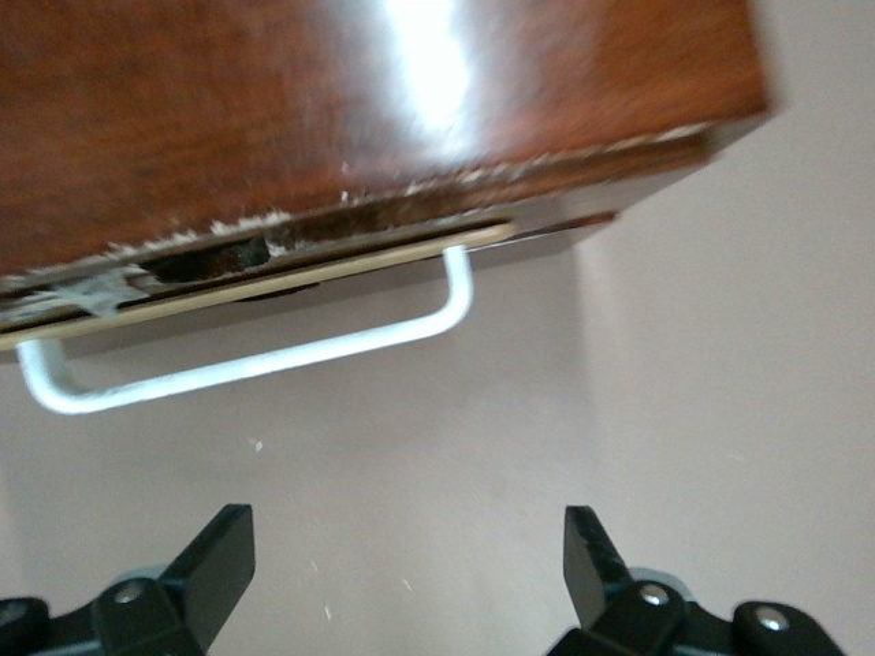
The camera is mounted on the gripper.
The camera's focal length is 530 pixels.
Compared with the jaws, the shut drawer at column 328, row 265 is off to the left.
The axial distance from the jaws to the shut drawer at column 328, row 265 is 1.1 inches.
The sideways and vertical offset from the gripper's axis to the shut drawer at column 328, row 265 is 1.1 inches to the left and 3.3 inches up.
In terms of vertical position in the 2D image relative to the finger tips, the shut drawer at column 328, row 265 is further up.
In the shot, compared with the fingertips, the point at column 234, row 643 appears lower.
